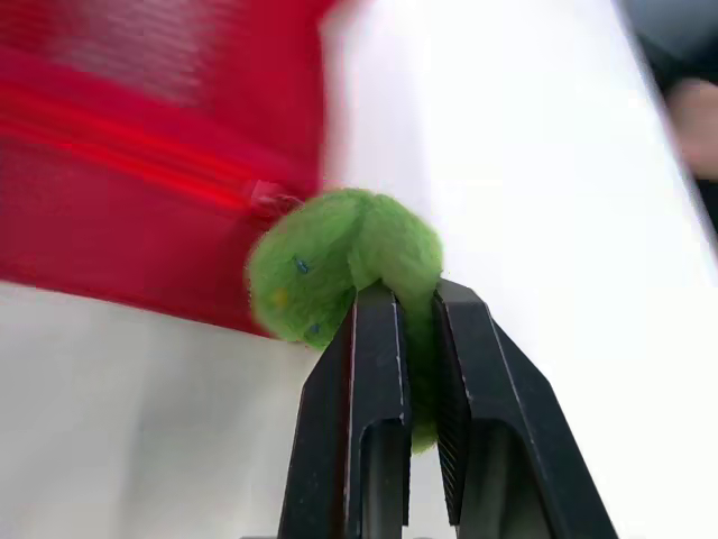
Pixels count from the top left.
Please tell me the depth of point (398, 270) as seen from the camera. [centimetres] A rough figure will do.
8 centimetres

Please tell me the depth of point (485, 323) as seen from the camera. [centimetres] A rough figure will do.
7 centimetres

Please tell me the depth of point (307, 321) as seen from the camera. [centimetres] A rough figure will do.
10 centimetres

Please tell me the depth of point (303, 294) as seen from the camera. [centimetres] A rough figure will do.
10 centimetres

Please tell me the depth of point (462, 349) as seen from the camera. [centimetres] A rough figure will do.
7 centimetres

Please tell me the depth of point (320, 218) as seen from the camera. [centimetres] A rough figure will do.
9 centimetres

